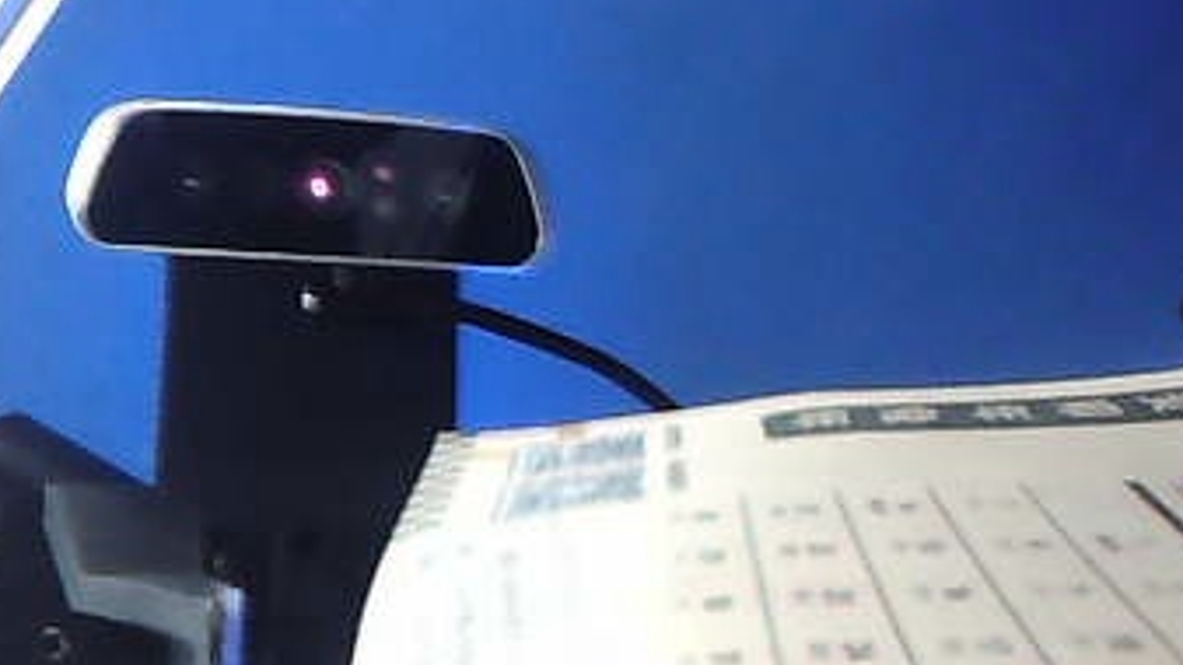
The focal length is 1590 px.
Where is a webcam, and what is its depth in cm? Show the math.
Position in the image: (183, 176)
Opposite edges: (72, 172), (536, 197)
Apparent size = √((536 - 72)² + (197 - 172)²) = 465 px
Physical size ≈ 7.3 cm
Distance from the camera = focal length × physical size / apparent size = 1590 × 7.3 / 465 = 25.0 cm
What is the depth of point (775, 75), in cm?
57.0
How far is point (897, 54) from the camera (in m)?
0.569
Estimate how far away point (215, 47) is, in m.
0.563
